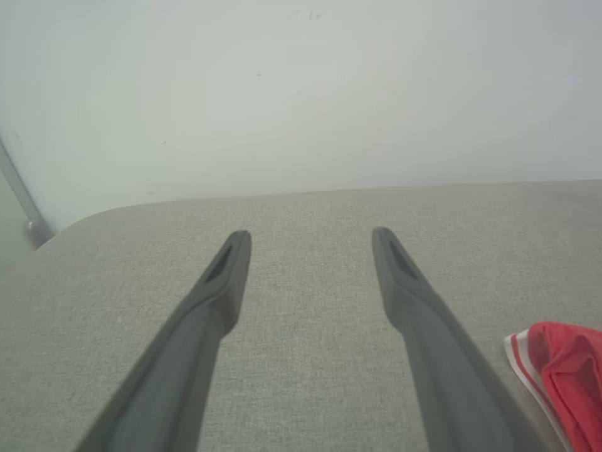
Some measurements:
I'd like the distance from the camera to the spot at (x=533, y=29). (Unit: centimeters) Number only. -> 50.8
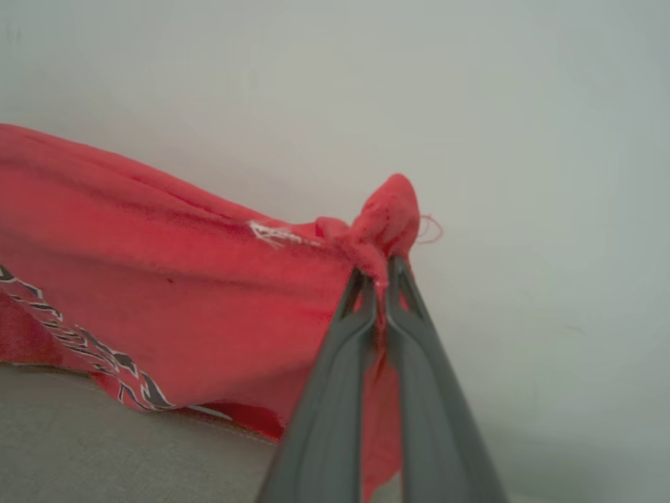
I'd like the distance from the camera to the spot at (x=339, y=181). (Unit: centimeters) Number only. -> 29.7
